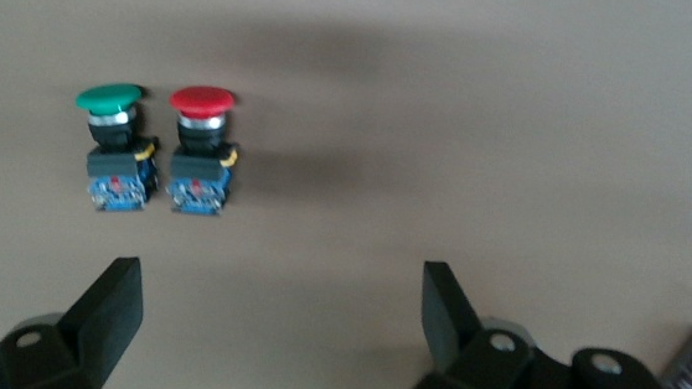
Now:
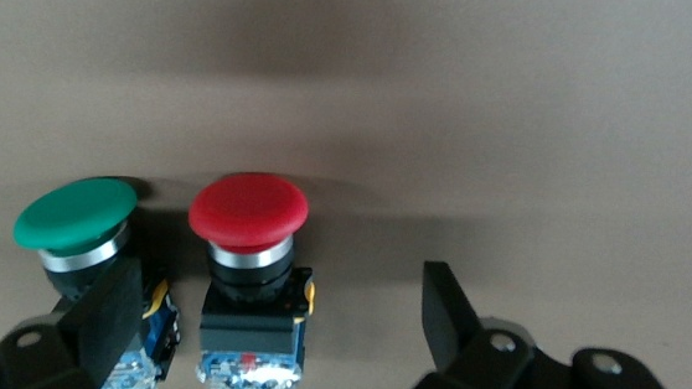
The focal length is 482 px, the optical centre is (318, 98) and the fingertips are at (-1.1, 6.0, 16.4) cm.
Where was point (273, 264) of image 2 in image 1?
[212, 129]
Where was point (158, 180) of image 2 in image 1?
[153, 87]
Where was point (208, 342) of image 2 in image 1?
[174, 171]
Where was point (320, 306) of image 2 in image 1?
[242, 169]
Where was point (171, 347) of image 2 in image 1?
[152, 188]
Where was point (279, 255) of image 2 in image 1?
[217, 125]
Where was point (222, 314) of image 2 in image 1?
[183, 155]
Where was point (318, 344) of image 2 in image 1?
[239, 193]
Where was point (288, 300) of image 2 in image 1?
[220, 153]
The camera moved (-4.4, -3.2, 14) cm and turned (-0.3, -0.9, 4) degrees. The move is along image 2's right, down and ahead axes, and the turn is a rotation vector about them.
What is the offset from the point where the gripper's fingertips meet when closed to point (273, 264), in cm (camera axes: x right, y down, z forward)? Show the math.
In image 1: (212, 129)
Lens distortion: small
With the camera's turn undone = (212, 129) rotated by (0.3, 0.9, -4) degrees = (222, 133)
Parallax in y = 133 − 264 = -131 px
Pixels from centre = 133 − 98 = 35 px
Depth = (focal length × move down − pixels from centre × move ahead) / parallax = (482 × (-3.2) − 35 × 14) / (-131) = (-1542.4 − 490) / (-131) = -2032.4 / (-131) = 15.5 cm
Right of the camera = (x − centre x) × depth / focal length = (273 − 318) × 15.5 / 482 = -1.4 cm
Down from the camera = (y − centre y) × depth / focal length = (264 − 98) × 15.5 / 482 = 5.3 cm
From the fingertips = (right, down, depth) − fingertips = (-1.4, 5.3, 15.5) − (-1.1, 6.0, 16.4) = (-0.3, -0.7, -0.9) cm
Would the fingertips close on that exact spot? yes
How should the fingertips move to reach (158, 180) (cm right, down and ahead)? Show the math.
In image 1: (153, 87)
Lens distortion: small
With the camera's turn undone = (153, 87) rotated by (0.3, 0.9, -4) degrees = (161, 96)
Parallax in y = 96 − 180 = -84 px
Pixels from centre = 96 − 98 = -2 px
Depth = (focal length × move down − pixels from centre × move ahead) / parallax = (482 × (-3.2) − (-2) × 14) / (-84) = (-1542.4 − (-28)) / (-84) = -1514.4 / (-84) = 18.0 cm
Right of the camera = (x − centre x) × depth / focal length = (158 − 318) × 18.0 / 482 = -6.0 cm
Down from the camera = (y − centre y) × depth / focal length = (180 − 98) × 18.0 / 482 = 3.1 cm
From the fingertips = (right, down, depth) − fingertips = (-6.0, 3.1, 18.0) − (-1.1, 6.0, 16.4) = (-4.9, -2.9, 1.6) cm
Would the fingertips close on that exact spot? no
